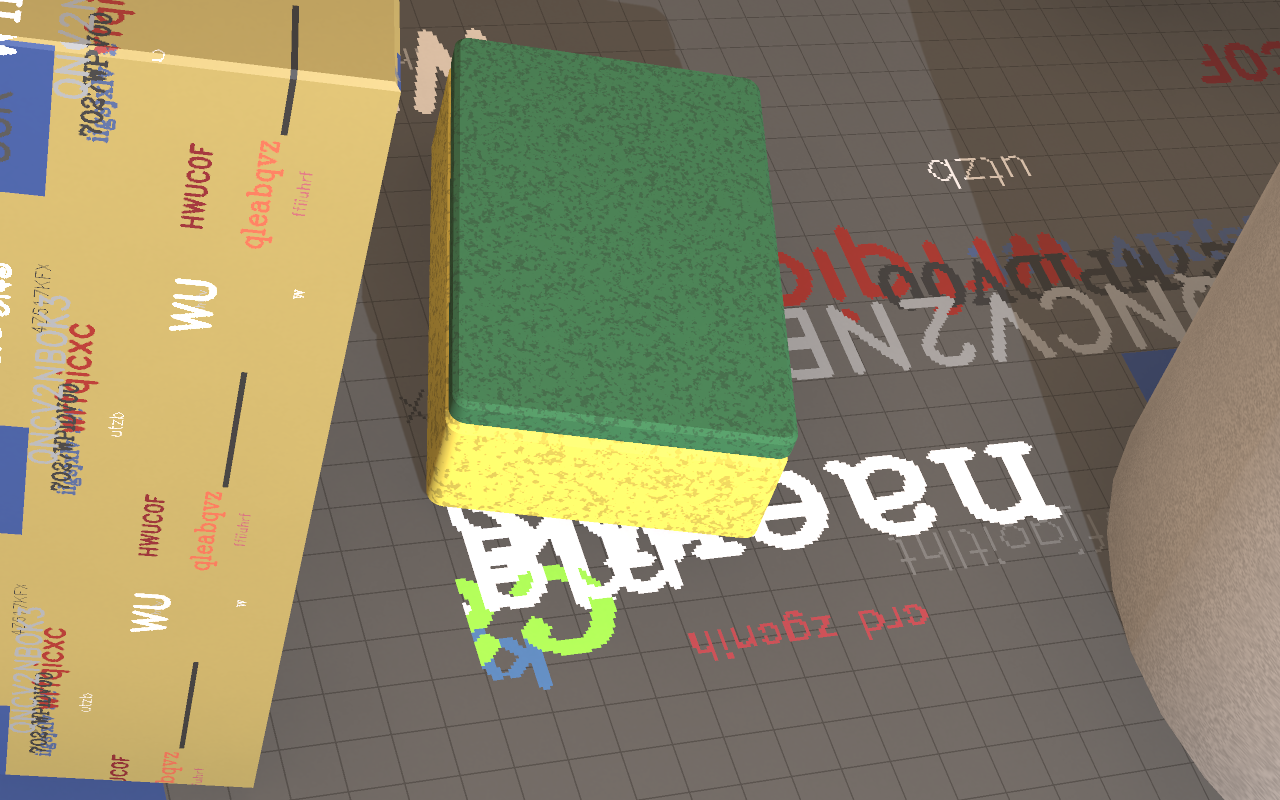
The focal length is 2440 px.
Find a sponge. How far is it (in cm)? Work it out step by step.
Pixel: (604, 294)
Opposite edges: (429, 285), (781, 290)
Span in pixels = √((781 − 429)² + (290 − 285)²) = 352 px
True span ≈ 6.8 cm
Distance = focal length × true span ÷ span in pixels = 2440 × 6.8 ÷ 352 = 47.1 cm
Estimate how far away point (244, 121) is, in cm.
28.9
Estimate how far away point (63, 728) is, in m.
0.386
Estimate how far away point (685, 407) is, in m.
0.439
